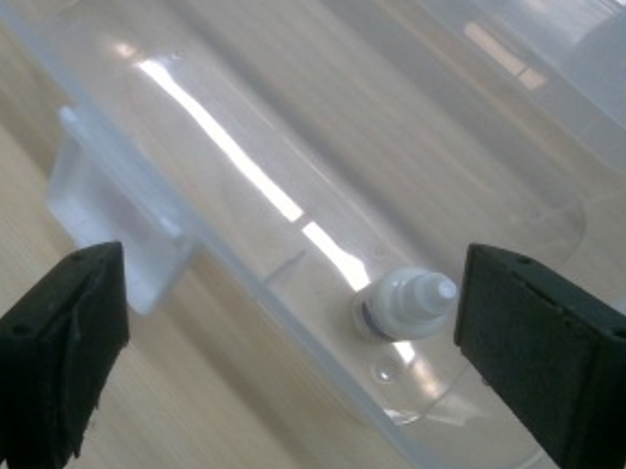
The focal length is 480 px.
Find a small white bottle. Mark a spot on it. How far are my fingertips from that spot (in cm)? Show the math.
Where the fingertips would meet: pixel (285, 265), depth ≈ 11.2 cm
Small white bottle: pixel (400, 308), depth ≈ 18.8 cm
Forward = object depth - fingertip depth = 18.8 - 11.2 = 7.6 cm
Right of the fingertips ≈ 5.2 cm
Down from the fingertips ≈ 2.2 cm
Straight-line distance = sqrt(forward^2 + right^2 + down^2) = sqrt(7.6^2 + 5.2^2 + 2.2^2) = 9.5 cm
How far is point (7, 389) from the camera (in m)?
0.067
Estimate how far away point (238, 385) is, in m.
0.237
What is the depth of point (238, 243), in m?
0.255
